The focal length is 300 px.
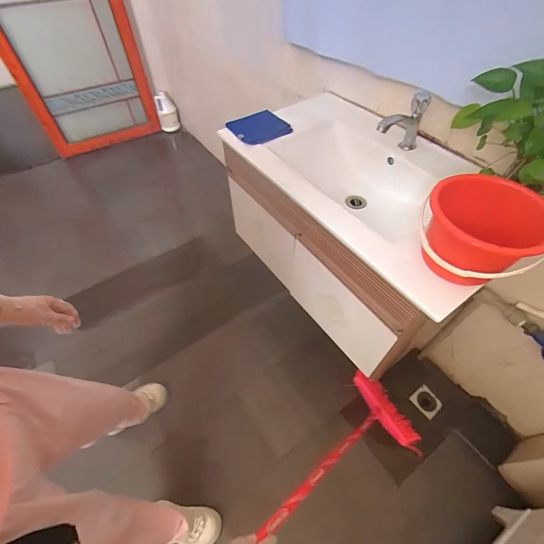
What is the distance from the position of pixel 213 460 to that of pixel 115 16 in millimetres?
2807

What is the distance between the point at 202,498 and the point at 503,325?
120.3cm

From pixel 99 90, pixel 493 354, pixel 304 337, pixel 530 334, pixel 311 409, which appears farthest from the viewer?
pixel 99 90

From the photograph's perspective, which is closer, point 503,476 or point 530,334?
point 530,334

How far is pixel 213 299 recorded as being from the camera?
222.1 centimetres

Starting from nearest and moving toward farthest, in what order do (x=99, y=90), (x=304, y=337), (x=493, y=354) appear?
(x=493, y=354), (x=304, y=337), (x=99, y=90)

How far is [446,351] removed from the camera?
1188 millimetres

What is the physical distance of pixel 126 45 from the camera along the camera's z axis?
2221 millimetres

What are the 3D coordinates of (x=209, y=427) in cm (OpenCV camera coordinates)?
(-27.4, 67.6, 129.8)

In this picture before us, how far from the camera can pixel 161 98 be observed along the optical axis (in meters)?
2.45

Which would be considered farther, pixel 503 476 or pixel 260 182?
pixel 503 476

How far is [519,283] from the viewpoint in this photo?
0.81 metres

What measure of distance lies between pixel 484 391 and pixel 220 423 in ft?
3.55

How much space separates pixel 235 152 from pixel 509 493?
1.41 m

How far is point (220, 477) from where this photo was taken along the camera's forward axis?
1173 millimetres

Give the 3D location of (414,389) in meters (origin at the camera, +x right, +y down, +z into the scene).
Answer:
(0.613, 0.506, 1.280)

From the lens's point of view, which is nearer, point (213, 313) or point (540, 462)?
point (540, 462)

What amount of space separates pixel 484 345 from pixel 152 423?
1.31 metres

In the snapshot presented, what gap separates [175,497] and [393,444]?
84.6cm

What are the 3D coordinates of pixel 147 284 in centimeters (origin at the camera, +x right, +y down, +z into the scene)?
(-97.4, 10.0, 233.1)

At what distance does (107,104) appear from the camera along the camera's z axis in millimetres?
2274

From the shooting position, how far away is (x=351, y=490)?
3.631 feet

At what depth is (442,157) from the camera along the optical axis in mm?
798
